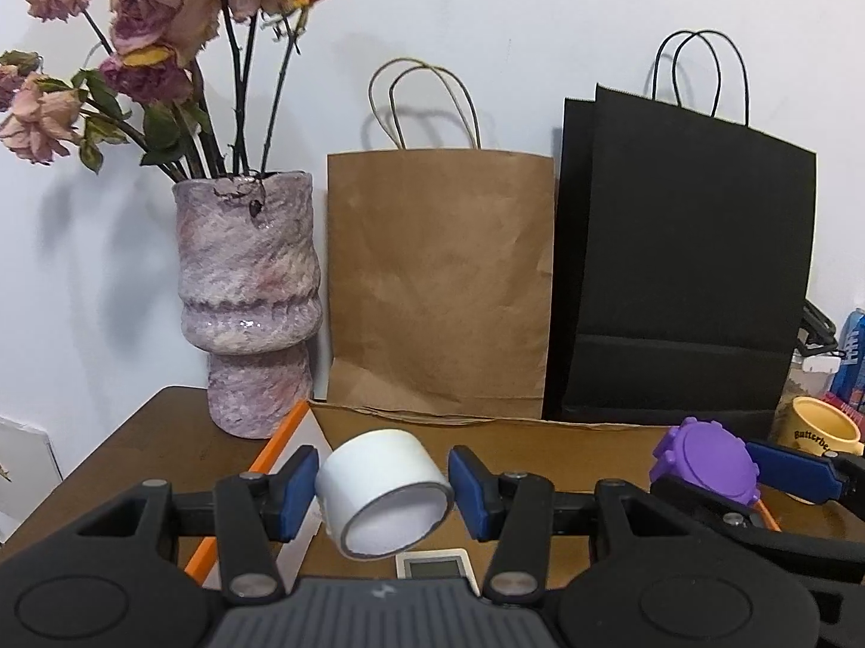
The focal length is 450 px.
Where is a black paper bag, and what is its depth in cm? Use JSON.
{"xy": [680, 264], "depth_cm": 29.9}
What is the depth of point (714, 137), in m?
0.26
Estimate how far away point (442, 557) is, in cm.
26.0
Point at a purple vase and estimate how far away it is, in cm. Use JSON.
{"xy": [251, 300], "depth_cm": 34.3}
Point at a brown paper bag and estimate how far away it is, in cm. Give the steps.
Location: (442, 282)
Edge pixels: (328, 234), (552, 240)
Apparent size = sqrt((552 - 328)**2 + (240 - 234)**2) = 224 px
True size ~ 20.2 cm
Depth = focal length * true size / apparent size = 450 * 20.2 / 224 = 40.6 cm
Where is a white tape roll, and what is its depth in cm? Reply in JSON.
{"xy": [382, 491], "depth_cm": 12.7}
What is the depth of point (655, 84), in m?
0.32
